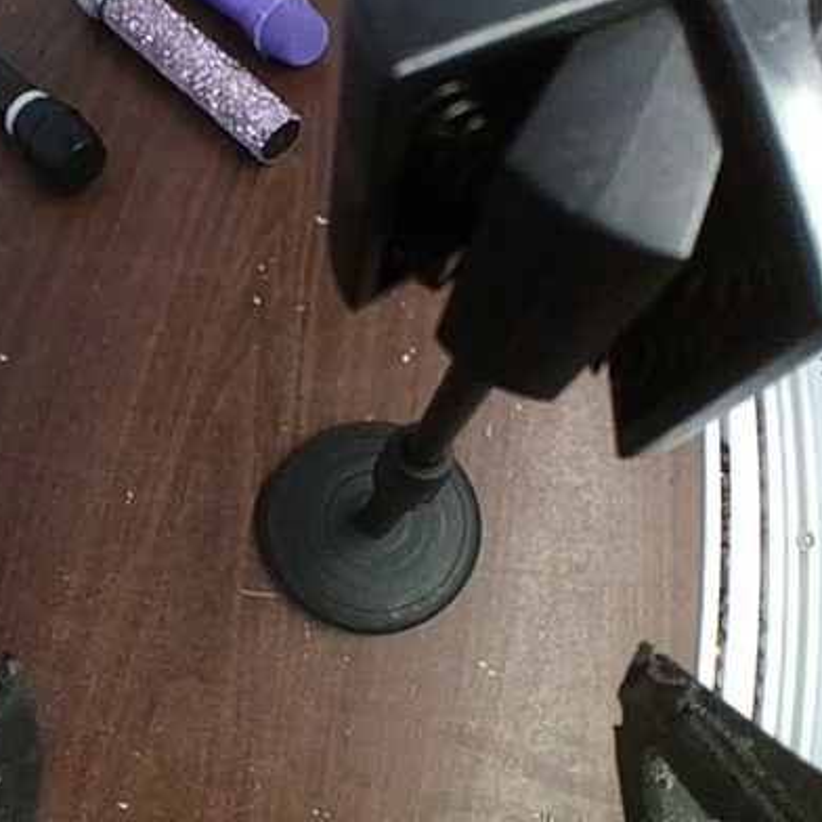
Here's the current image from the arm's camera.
Query: As the camera sees it, are both 'the gripper isn't left of the sparkly purple microphone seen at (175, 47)' and 'the sparkly purple microphone isn't right of the gripper' true?
Result: yes
Query: Suppose a check flags an error unless the sparkly purple microphone sits left of the gripper from the camera's view. Would the check pass?
Result: yes
Query: After spinning the image a full circle, would the purple tube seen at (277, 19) lie right or left of centre?
Result: left
Query: If the camera pans right, does the purple tube leave the frame earlier or later than whatever is at the centre right now?
Result: earlier
